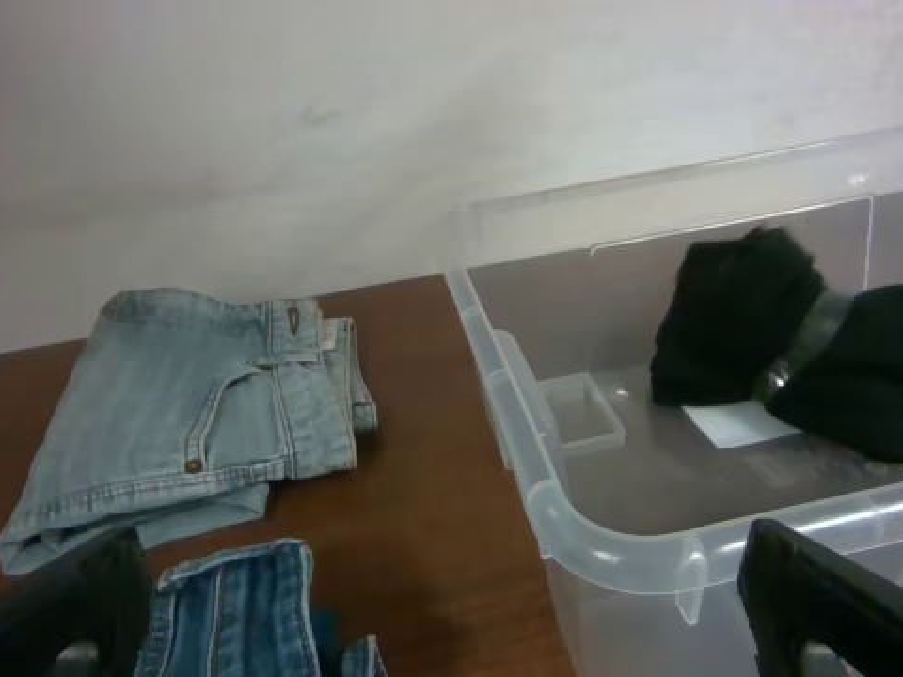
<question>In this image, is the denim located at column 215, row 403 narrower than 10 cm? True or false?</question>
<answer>False</answer>
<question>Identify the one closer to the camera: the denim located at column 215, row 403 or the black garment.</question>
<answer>It's the black garment.</answer>
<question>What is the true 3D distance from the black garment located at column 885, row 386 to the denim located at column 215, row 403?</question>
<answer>~38.4 cm</answer>
